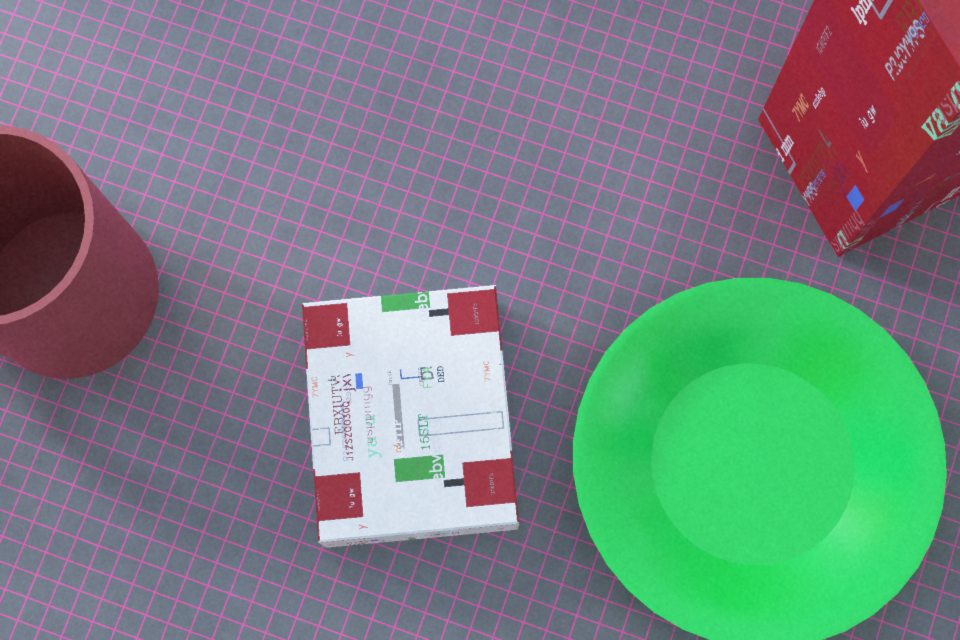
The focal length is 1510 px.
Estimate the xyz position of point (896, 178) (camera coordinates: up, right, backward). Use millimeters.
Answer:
(49, 143, -519)

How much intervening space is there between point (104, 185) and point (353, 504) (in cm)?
17.6

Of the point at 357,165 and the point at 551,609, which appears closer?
the point at 551,609

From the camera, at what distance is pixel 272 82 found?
636 mm

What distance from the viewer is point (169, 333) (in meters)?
0.613

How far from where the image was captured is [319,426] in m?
0.575

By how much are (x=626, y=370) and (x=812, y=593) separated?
110 millimetres

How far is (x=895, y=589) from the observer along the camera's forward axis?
0.568 meters

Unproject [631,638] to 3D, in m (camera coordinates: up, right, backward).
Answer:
(-0.123, 0.058, -0.584)

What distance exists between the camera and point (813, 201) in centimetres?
61.0

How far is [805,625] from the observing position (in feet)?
1.861

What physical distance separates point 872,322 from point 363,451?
204mm

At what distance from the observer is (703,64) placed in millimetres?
635

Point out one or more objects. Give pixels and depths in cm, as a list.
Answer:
- box (409, 417): 57.5 cm

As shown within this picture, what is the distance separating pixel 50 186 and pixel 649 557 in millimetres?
272

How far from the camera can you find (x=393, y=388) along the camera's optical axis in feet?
1.894
